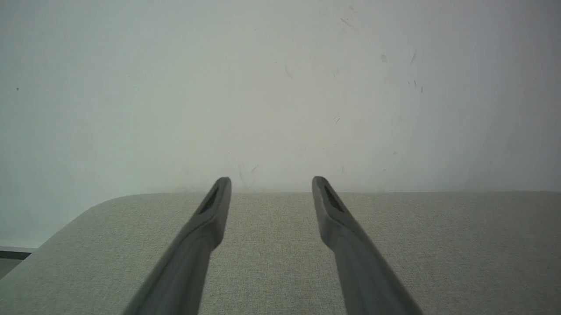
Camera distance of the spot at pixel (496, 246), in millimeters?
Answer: 268 millimeters
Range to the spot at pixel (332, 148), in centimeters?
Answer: 53.7 centimeters
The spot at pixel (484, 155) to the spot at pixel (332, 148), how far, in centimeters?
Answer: 40.0 centimeters
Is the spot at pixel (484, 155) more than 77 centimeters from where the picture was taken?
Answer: no
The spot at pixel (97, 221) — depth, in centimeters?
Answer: 36.7 centimeters
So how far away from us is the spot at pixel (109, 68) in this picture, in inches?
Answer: 18.1 inches
